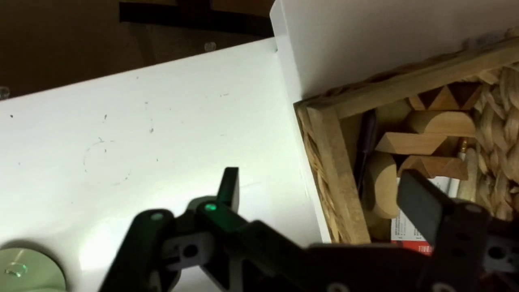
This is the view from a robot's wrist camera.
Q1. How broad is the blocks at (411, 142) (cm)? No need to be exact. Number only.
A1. 2

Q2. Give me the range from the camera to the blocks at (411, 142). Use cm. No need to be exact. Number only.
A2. 29

